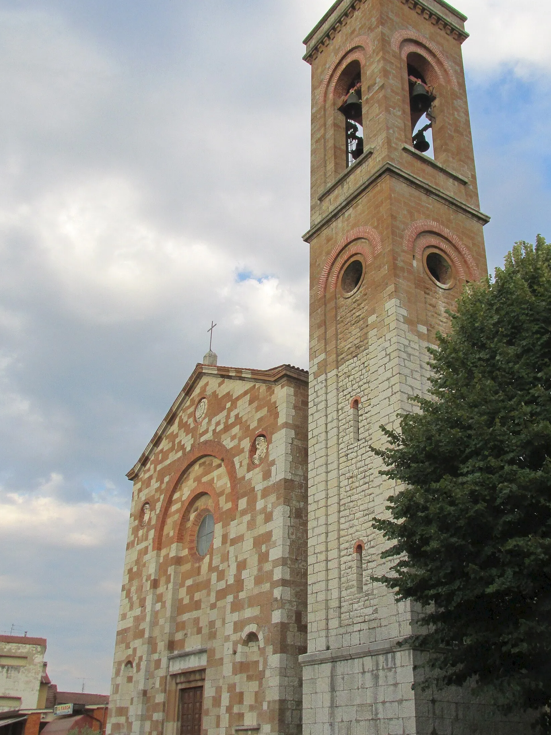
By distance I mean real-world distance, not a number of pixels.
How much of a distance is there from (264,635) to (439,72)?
1687 cm

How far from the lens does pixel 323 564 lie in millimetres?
15931

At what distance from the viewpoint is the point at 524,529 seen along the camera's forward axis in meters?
10.6

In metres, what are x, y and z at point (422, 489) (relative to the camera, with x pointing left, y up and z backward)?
(-2.30, -1.91, -11.50)

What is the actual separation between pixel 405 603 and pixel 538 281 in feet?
20.7

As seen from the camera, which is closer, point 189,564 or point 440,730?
point 440,730

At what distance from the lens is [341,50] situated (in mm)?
22787

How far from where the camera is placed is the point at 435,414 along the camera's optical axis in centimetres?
1224

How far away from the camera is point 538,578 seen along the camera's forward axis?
10233 millimetres

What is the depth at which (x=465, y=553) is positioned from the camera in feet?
35.8

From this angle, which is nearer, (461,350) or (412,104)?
(461,350)

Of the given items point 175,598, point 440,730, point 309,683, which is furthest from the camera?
point 175,598

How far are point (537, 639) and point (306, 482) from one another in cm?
906

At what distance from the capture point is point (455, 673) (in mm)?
11458

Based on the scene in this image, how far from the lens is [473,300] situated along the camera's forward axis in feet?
44.9

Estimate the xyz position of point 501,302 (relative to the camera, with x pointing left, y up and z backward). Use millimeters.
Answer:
(-3966, 1144, -13023)

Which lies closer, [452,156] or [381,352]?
[381,352]

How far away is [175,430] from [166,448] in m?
0.71

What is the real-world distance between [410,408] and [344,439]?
197cm

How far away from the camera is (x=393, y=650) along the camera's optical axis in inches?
528

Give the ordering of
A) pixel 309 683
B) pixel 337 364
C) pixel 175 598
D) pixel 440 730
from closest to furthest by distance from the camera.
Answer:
pixel 440 730 → pixel 309 683 → pixel 337 364 → pixel 175 598

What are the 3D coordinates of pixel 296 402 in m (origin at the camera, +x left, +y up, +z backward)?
(-0.54, -0.90, -19.27)

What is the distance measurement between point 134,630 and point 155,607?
4.79ft
